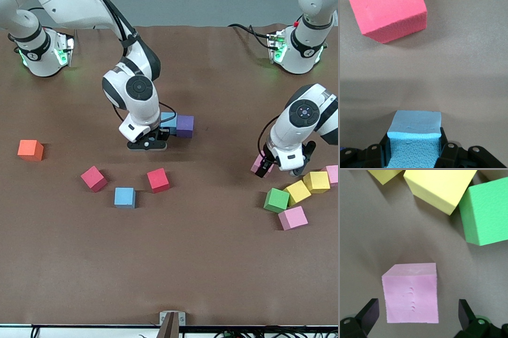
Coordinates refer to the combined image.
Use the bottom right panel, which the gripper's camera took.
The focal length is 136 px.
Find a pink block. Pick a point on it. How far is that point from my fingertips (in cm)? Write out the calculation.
Where the fingertips would meet: pixel (418, 306), depth ≈ 16.4 cm
Pink block: pixel (411, 292), depth ≈ 15.5 cm
Forward = object depth − fingertip depth = 15.5 − 16.4 = -0.9 cm
Right of the fingertips ≈ -0.8 cm
Down from the fingertips ≈ -1.9 cm
Distance = √(forward² + right² + down²) = √((-0.9)² + (-0.8)² + (-1.9)²) = 2.2 cm
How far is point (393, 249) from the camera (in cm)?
20.9
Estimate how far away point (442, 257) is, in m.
0.208
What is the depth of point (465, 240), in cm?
20.3
